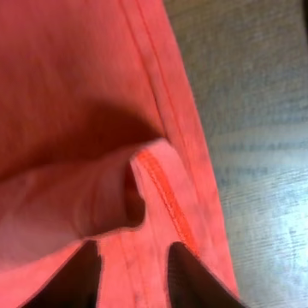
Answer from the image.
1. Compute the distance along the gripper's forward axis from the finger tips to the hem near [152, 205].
The approach-axis offset between the TCP and the hem near [152, 205] is 3.0 centimetres.
